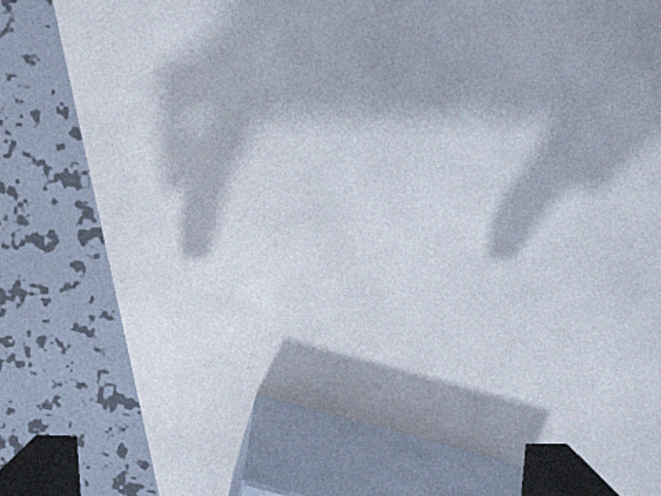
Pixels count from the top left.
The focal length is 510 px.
What's the z-distance of pixel x=435, y=65 from the camera in centimetres? It's roughly 19.6 cm from the lens.
Straight-line distance, pixel x=457, y=473 to pixel x=244, y=250 in centimetres? Somewhere around 12.1 cm.
What's the distance to pixel x=457, y=473 from the camera position in centimetres? Pixel x=457, y=473 sits about 20.2 cm away.
what's the real distance pixel x=435, y=65 to pixel x=229, y=138
Give it in centimetres. About 8.4 cm apart.
Checking: how far is pixel x=595, y=21 from pixel x=565, y=135 in centimetres? roughly 4.3 cm
What's the distance to pixel x=229, y=138 from the camera position in centimetres? I'd say 19.5 cm.
